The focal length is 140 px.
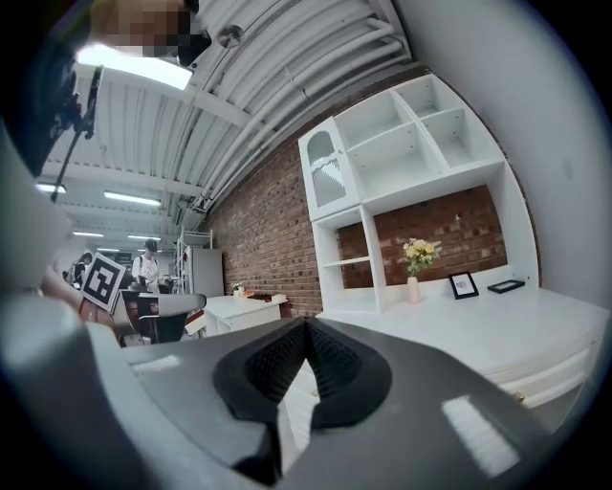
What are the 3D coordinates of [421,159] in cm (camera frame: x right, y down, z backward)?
(63.5, -50.0, -61.7)

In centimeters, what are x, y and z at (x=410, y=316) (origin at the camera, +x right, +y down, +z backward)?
(38.5, 26.0, -44.9)

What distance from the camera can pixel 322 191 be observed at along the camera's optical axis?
0.754 metres

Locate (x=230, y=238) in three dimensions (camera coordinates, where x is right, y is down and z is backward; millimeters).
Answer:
(-1244, -140, -2129)

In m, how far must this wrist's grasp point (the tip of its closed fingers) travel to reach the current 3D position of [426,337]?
0.423

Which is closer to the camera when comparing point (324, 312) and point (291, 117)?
point (324, 312)

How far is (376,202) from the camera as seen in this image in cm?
62.7

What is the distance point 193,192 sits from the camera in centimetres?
234.7

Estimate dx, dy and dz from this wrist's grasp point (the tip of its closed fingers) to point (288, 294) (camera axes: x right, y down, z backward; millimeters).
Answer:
(-187, 386, -1201)

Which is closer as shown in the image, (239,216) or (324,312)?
(324,312)

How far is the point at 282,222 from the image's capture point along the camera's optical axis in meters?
1.398

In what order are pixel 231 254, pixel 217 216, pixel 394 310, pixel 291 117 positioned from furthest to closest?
pixel 217 216 → pixel 231 254 → pixel 291 117 → pixel 394 310

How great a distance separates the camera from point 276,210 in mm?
1466

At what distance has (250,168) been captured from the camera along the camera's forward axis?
1.886m

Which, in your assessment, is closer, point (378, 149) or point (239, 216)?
point (378, 149)

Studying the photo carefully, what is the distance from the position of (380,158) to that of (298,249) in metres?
0.917

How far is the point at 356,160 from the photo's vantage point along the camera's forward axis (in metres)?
0.743

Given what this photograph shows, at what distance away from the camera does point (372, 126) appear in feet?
2.475

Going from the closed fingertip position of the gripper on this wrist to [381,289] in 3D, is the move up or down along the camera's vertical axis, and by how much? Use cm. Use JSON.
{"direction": "down", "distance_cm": 14.1}

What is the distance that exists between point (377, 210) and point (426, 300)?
0.523 m

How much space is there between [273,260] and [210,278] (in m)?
1.320

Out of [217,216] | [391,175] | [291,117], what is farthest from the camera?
[217,216]

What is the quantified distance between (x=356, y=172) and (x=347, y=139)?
1.041ft

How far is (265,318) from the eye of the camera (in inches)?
41.98

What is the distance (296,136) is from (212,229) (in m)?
2.533

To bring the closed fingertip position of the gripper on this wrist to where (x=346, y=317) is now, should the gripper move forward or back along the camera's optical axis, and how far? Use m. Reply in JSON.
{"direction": "forward", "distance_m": 0.490}

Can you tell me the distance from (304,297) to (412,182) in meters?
1.135
